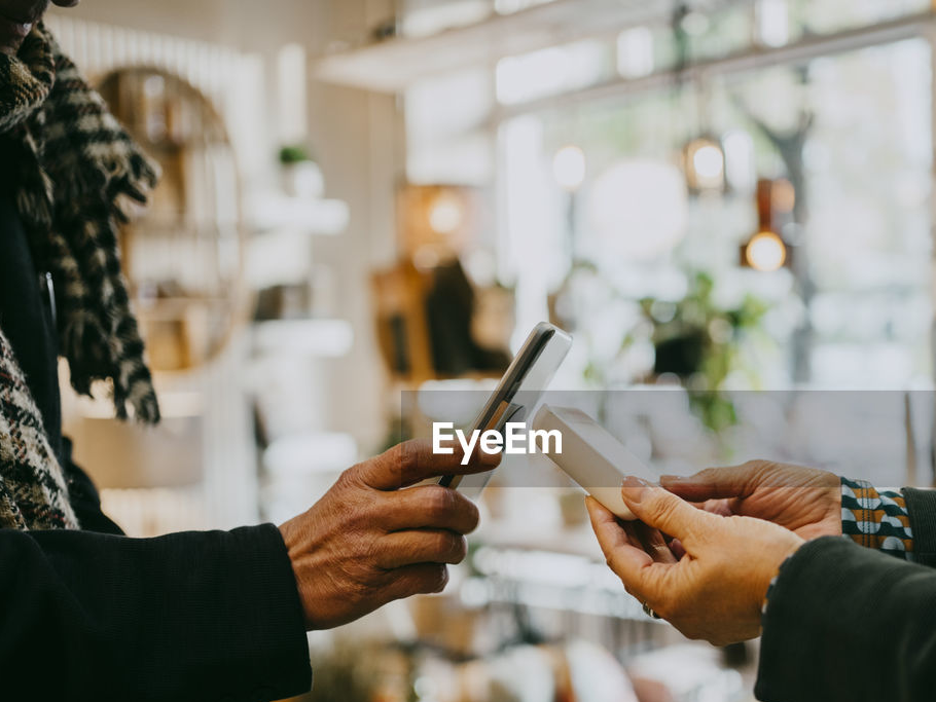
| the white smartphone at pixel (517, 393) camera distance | 104.0 centimeters |
